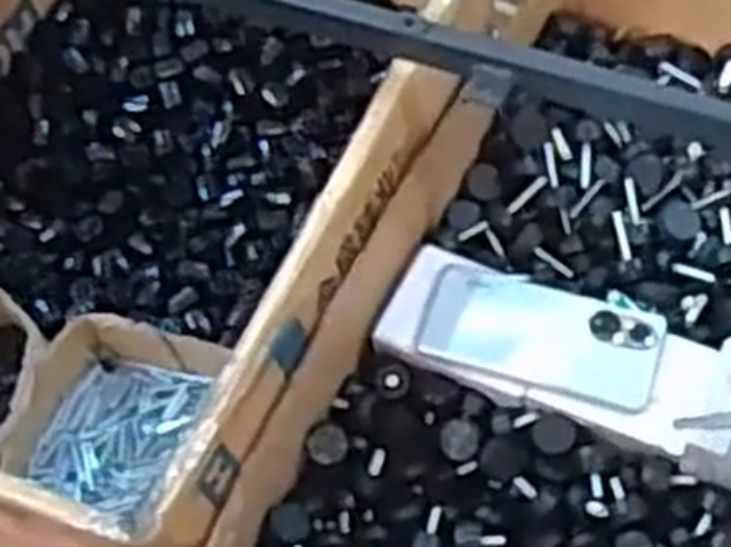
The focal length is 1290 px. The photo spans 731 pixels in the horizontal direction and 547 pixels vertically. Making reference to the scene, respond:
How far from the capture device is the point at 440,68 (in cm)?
86.3

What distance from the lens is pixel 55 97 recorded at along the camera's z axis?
101.9 centimetres

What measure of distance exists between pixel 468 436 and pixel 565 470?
69 millimetres

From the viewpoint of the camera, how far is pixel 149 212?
3.227 feet

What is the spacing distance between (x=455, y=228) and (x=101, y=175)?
27.7cm

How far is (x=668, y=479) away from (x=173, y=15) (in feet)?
1.76

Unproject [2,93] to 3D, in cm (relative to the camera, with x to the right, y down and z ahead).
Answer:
(-27.5, -13.7, 101.7)

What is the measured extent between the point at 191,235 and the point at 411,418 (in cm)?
22.5

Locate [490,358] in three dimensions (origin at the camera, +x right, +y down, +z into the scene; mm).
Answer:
(85, 58, 870)

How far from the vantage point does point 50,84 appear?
3.361 feet

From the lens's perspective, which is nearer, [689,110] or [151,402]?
[689,110]

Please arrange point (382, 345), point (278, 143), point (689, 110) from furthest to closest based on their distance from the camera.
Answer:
point (278, 143)
point (382, 345)
point (689, 110)

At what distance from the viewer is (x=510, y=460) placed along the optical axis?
842 millimetres

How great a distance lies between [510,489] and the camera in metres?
0.83

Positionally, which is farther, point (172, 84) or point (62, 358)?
point (172, 84)

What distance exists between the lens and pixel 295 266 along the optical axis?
799 millimetres

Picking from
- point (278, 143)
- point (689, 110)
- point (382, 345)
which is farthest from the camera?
point (278, 143)

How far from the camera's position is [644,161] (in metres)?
0.95

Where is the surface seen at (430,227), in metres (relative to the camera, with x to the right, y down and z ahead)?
(0.048, -0.033, 0.932)

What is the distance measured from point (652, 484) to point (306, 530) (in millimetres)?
227

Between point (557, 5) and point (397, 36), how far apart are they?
0.21m

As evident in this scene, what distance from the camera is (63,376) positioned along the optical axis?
2.985ft

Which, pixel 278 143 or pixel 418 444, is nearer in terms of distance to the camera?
pixel 418 444
